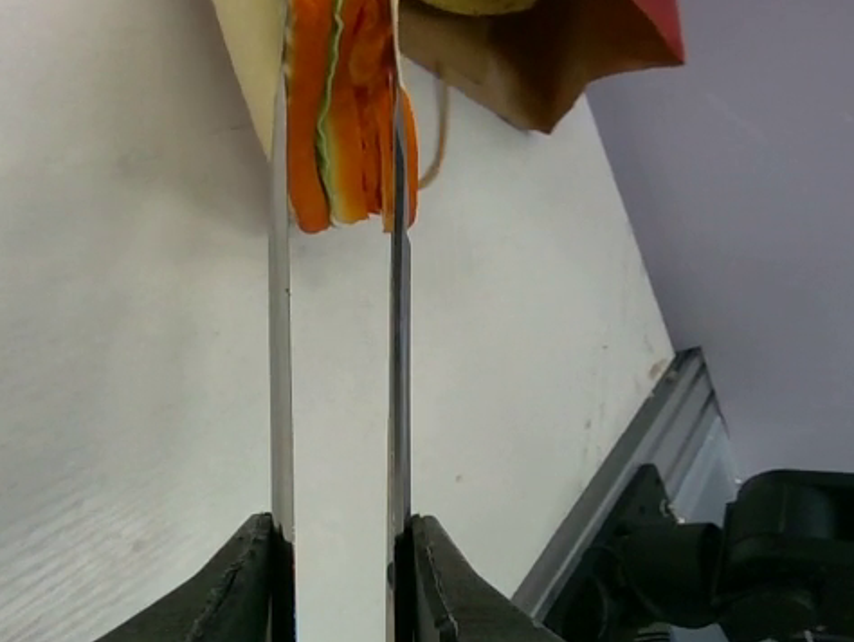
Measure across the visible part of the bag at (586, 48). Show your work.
Actual size ≈ 16.2 cm
Edge pixels: (425, 68), (681, 37)
Apparent size = √((681 - 425)² + (68 - 37)²) = 258 px
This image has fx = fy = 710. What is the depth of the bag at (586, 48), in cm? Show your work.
Depth = focal length · actual size / apparent size = 710 · 16.2 / 258 = 44.6 cm
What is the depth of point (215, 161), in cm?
28.6
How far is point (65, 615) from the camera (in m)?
0.214
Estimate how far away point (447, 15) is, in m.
0.428
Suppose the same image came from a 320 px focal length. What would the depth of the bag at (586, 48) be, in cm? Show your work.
Depth = focal length · actual size / apparent size = 320 · 16.2 / 258 = 20.1 cm
